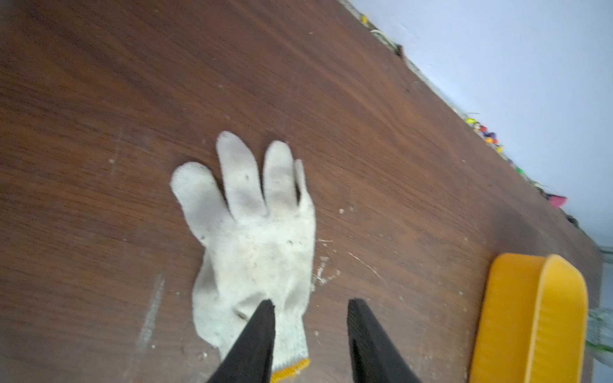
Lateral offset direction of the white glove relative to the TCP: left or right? left
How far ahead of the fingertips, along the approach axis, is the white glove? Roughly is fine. 3 in
